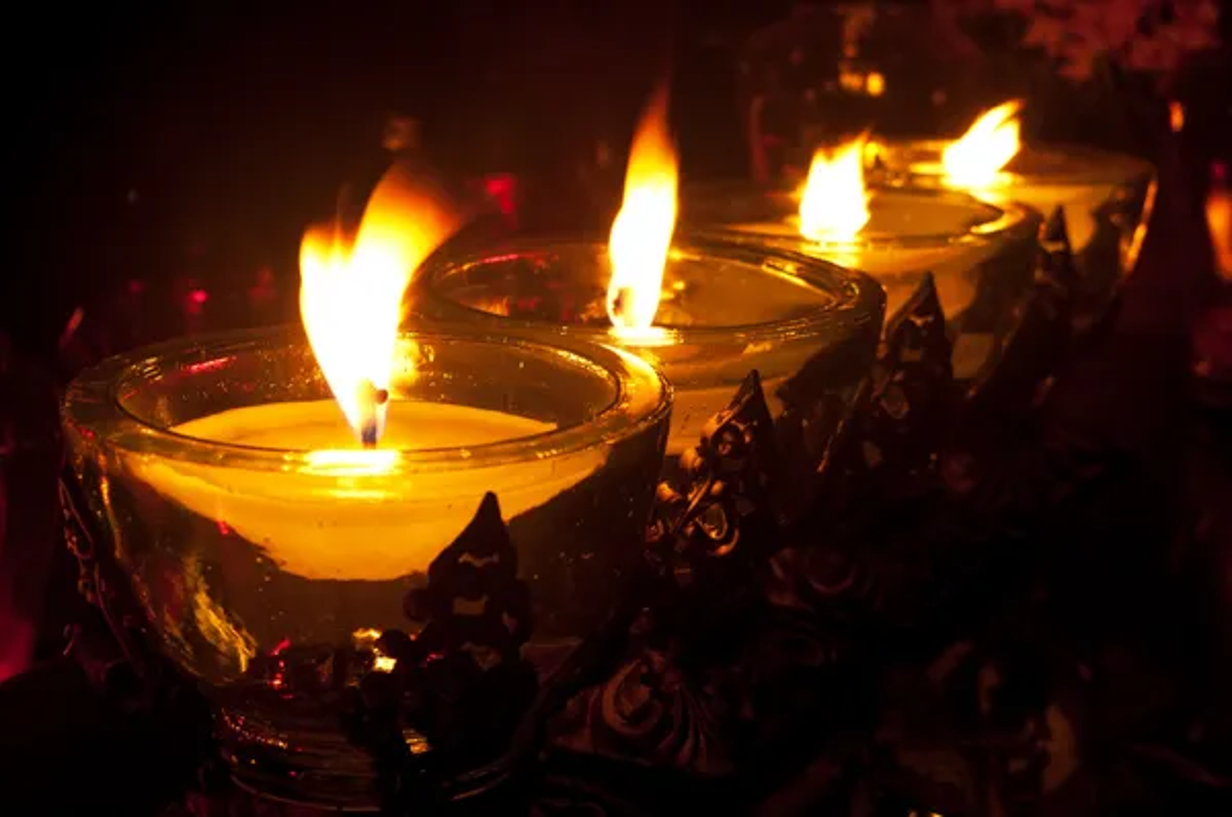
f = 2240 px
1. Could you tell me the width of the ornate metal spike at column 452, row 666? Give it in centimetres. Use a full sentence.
In reality, the ornate metal spike at column 452, row 666 is 1.8 cm wide.
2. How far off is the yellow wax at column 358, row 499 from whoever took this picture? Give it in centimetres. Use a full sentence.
The distance between the lens and the yellow wax at column 358, row 499 is 23.8 cm.
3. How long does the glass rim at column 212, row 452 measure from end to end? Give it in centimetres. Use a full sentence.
Taking its longest dimension, the glass rim at column 212, row 452 measures about 6.8 cm.
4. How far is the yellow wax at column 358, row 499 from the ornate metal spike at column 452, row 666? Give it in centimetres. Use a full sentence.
The real-world distance between the yellow wax at column 358, row 499 and the ornate metal spike at column 452, row 666 is approximately 2.1 cm.
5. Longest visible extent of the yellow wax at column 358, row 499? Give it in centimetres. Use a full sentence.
End to end, the yellow wax at column 358, row 499 spans about 5.0 cm.
